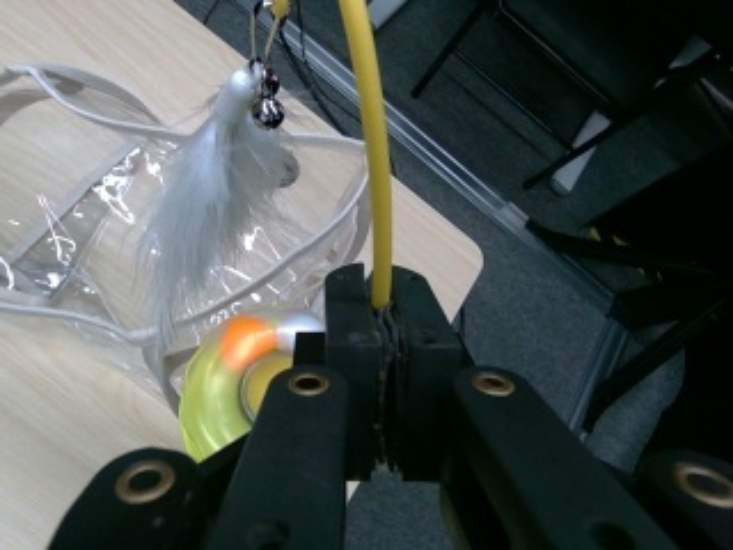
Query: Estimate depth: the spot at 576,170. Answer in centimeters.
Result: About 149.4cm
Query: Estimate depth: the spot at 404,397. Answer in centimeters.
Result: About 8.2cm
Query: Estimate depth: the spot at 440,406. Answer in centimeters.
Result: About 8.2cm
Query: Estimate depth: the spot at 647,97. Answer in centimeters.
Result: About 111.7cm
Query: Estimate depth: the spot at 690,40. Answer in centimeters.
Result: About 121.9cm
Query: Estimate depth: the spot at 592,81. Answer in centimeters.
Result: About 110.0cm
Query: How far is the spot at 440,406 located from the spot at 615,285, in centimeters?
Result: About 155.5cm
